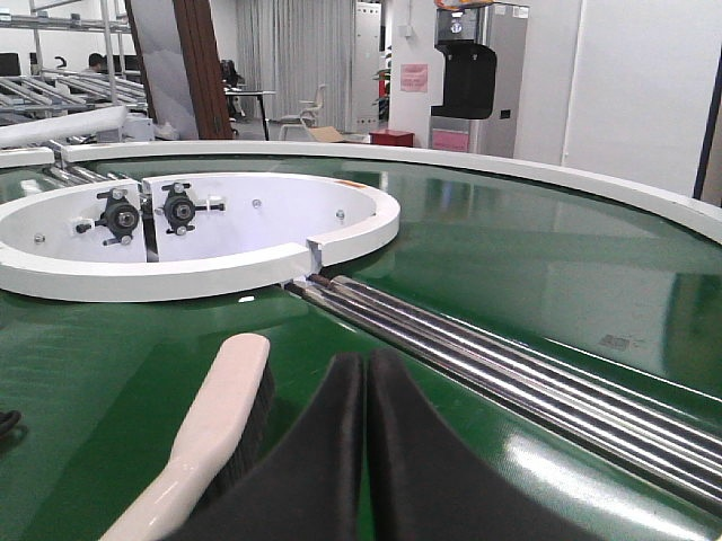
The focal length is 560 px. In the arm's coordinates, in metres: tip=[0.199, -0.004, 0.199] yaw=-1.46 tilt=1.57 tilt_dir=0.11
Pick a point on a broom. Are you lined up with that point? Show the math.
Broom: pixel (220, 406)
Where the gripper would land, going straight down: below the image
Error right in the image ≈ -0.078 m
Error up in the image ≈ 0.175 m
Image right, in the arm's axes = (cos(yaw), sin(yaw)) = (cos(-1.46), sin(-1.46)) = (0.111, -0.994)
Image up, in the arm's axes = (-sin(yaw), cos(yaw)) = (0.994, 0.111)
Move = error right × image right + error up × image up = -0.078 × (0.111, -0.994) + 0.175 × (0.994, 0.111) = (0.165, 0.097) m
Target = tip + move = (0.199, -0.004) + (0.165, 0.097) = (0.364, 0.093) m
Distance to move = √(0.165² + 0.097²) = 0.191 m
Lined up (within 0.02 m)? 0.191 ≥ 0.02, so no
